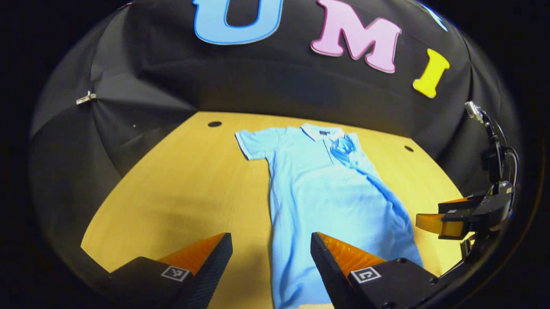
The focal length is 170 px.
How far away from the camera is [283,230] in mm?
250

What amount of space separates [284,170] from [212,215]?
0.20m

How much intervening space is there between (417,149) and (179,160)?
1.01 m

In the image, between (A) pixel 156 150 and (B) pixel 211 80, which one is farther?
(B) pixel 211 80

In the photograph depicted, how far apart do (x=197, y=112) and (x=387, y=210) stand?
81.2 centimetres

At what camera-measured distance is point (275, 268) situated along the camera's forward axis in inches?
7.39

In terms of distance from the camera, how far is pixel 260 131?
22.62 inches

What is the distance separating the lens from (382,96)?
54.7 centimetres

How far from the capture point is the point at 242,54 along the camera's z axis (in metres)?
0.46

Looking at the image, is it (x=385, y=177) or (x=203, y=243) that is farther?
(x=385, y=177)

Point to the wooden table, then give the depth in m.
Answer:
[176, 189], 0.306 m

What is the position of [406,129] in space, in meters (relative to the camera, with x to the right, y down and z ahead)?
(0.681, -0.163, 0.661)

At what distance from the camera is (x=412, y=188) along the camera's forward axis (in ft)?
1.19

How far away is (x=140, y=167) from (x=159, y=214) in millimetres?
198

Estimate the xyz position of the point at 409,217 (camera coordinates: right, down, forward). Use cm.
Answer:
(28.8, 14.8, 24.4)

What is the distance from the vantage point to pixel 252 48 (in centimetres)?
44.5

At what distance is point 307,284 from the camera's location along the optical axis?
6.56 inches

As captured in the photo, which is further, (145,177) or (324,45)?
(324,45)
